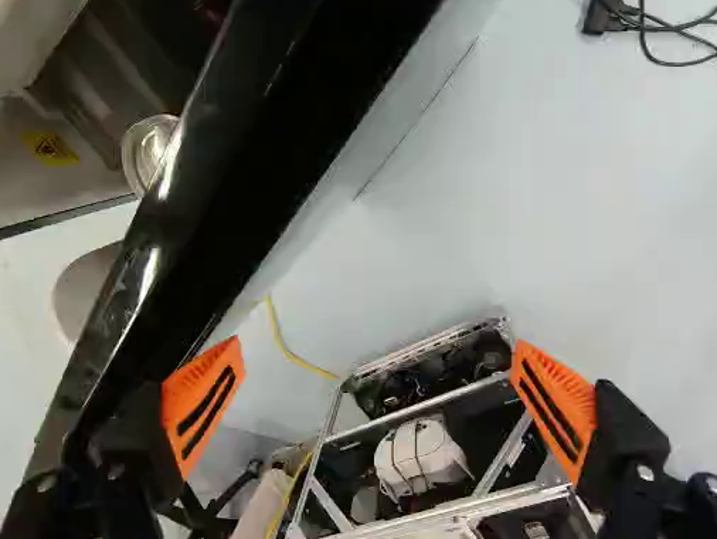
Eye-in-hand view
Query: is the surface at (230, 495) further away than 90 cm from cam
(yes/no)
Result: Yes
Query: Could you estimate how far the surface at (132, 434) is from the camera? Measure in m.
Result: 0.115 m
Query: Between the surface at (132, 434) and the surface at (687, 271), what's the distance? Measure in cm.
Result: 119.6 cm
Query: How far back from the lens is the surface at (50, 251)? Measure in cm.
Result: 113.0 cm
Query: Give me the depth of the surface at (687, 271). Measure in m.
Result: 0.840 m
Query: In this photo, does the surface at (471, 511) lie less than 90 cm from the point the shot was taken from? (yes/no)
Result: Yes
